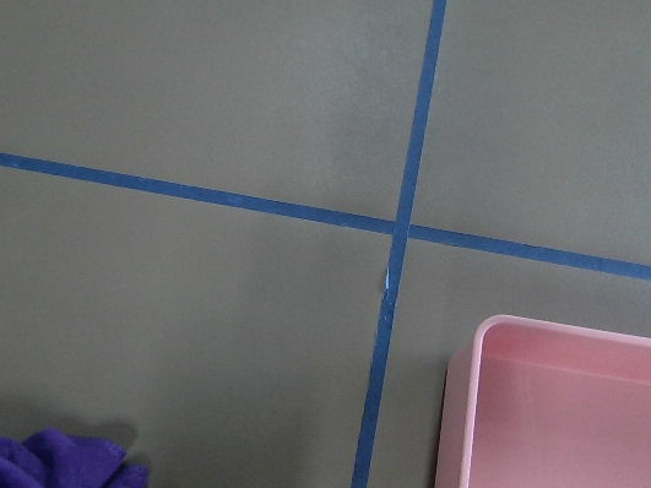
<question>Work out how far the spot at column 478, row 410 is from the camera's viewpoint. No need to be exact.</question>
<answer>about 367 millimetres</answer>
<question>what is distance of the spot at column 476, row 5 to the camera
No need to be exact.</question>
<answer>about 446 millimetres</answer>
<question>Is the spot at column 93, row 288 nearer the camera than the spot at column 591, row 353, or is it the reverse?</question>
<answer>the spot at column 591, row 353</answer>
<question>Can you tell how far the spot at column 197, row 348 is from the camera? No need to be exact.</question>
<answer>about 378 millimetres</answer>
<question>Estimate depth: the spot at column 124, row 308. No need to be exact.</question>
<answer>about 385 millimetres</answer>
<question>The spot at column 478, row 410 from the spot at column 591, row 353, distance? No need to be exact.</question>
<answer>about 82 millimetres</answer>
